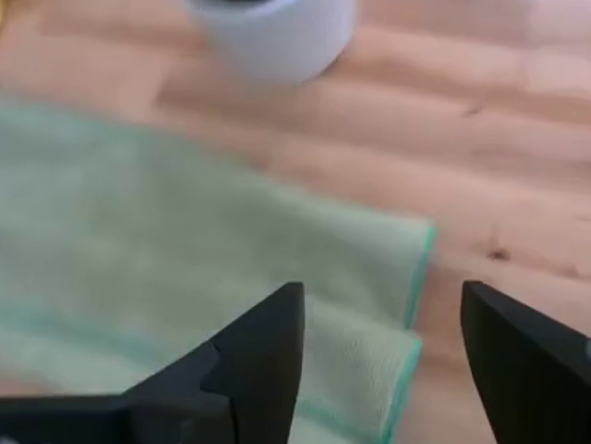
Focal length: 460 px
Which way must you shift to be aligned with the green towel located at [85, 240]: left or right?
left
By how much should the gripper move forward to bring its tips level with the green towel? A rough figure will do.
18 cm
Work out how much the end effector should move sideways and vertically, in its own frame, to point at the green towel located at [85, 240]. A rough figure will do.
left: 18 cm, down: 6 cm
